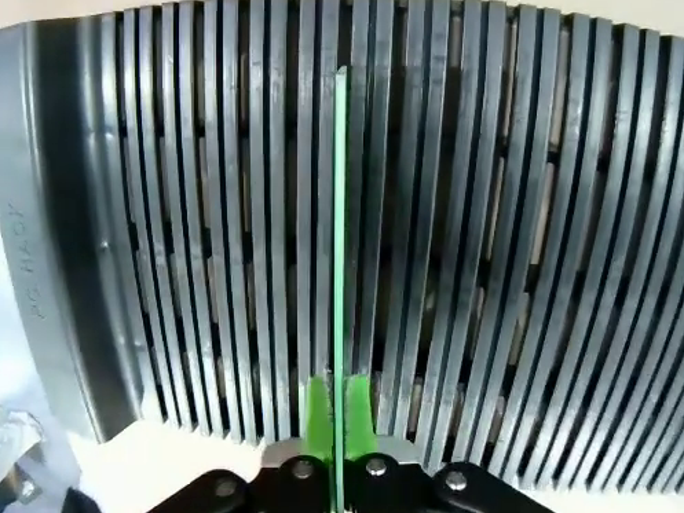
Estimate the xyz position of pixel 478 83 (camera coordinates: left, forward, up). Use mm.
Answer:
(-39, 136, 51)

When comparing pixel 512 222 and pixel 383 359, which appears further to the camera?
pixel 383 359

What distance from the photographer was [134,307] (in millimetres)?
187

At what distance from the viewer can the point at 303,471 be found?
0.349ft

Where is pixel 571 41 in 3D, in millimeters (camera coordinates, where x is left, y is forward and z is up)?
(-67, 126, 63)

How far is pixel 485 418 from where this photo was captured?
17.6 cm

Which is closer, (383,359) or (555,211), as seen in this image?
(555,211)

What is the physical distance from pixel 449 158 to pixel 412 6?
0.047m

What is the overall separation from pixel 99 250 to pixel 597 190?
0.592 feet

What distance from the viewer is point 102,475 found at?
287 millimetres

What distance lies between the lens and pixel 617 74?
12.7cm

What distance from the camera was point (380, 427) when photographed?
0.189 m

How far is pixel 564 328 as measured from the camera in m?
0.160

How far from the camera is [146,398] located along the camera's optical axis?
0.209 metres

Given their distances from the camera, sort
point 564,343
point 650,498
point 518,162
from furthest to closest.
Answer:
point 650,498 → point 564,343 → point 518,162

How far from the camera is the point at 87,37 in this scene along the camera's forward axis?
149 millimetres

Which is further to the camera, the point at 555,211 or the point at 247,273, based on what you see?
the point at 247,273

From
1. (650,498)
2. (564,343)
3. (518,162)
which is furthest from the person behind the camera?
(650,498)

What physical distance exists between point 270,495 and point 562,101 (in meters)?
0.132

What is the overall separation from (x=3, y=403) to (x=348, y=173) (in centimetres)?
217.7

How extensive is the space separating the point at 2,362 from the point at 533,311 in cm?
199.6

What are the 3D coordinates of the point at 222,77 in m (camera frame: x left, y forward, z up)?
(0.039, 0.152, 0.058)

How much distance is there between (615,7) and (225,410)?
0.218 metres
